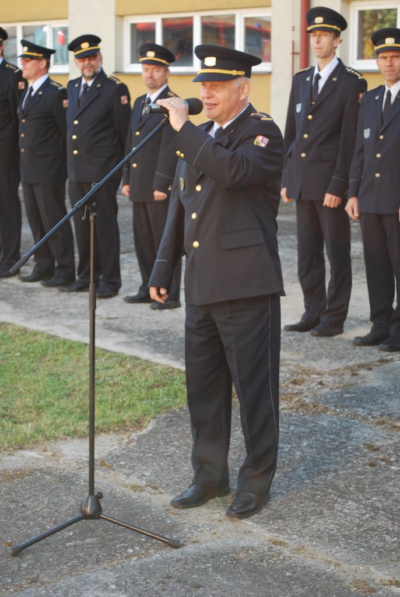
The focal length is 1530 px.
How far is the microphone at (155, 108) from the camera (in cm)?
596.1
